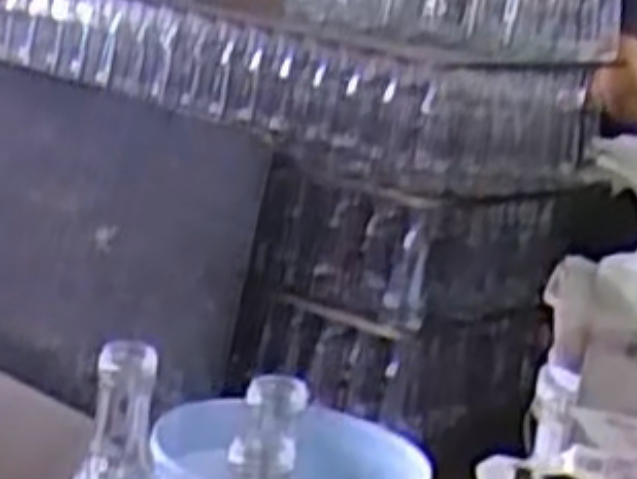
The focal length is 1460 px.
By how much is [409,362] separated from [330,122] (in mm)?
488

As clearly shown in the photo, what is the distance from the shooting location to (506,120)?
2.938 meters

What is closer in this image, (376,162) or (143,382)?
(143,382)

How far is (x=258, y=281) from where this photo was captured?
9.418ft

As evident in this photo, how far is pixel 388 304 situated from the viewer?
2649 millimetres

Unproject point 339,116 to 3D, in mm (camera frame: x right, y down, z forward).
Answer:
(39, -234, 2829)

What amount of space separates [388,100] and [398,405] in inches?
22.99

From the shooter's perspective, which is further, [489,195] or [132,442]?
[489,195]

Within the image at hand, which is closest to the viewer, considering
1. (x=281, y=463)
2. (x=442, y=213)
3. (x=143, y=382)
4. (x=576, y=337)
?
(x=281, y=463)

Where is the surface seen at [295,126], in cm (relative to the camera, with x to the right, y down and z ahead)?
(-4.5, -21.9, 287.9)

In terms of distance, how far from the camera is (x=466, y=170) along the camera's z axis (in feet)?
9.315

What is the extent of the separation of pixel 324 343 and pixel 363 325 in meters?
0.089

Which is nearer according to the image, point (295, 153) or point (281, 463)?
point (281, 463)

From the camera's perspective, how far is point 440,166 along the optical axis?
2.810m

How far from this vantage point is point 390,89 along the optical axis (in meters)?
2.818

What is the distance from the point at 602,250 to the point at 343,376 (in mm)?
524

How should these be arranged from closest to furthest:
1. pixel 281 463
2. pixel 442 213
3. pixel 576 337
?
pixel 281 463
pixel 576 337
pixel 442 213

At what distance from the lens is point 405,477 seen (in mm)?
1893

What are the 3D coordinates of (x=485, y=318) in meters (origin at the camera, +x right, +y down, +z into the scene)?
(0.325, 0.155, 2.869)

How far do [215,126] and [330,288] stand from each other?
15.58 inches

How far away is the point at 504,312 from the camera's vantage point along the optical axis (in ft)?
9.447

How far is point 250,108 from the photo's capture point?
9.501 ft

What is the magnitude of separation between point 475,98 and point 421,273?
1.348 feet
